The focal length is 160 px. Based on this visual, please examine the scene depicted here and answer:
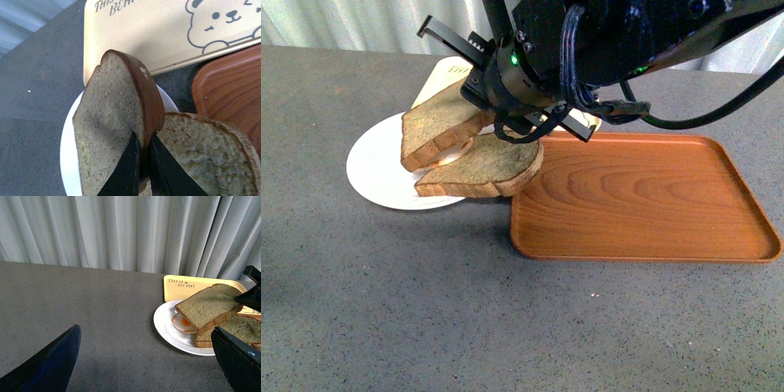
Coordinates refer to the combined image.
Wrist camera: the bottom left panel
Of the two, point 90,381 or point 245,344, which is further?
point 90,381

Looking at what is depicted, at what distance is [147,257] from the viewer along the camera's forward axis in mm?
685

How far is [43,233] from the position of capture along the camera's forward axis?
28.47 inches

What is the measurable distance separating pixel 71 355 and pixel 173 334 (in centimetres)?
36.1

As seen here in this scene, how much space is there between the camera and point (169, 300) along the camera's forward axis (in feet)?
1.82

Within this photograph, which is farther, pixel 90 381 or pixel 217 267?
pixel 217 267

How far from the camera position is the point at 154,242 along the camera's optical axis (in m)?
0.66

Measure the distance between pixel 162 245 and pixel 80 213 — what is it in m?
0.35

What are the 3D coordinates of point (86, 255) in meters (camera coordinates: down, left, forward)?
(-0.180, 0.192, 0.723)

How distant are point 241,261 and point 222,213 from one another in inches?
9.13

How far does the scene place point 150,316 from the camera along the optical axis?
1.596 ft

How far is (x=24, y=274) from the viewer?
0.73m

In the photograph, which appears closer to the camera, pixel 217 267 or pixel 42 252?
pixel 217 267

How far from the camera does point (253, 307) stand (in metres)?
0.33

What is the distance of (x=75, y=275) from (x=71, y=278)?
0.087 ft

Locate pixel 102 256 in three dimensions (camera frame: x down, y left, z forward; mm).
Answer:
(-183, 127, 746)

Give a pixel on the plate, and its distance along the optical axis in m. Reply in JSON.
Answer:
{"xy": [165, 325], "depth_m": 0.431}

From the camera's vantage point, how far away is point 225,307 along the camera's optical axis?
0.36 meters
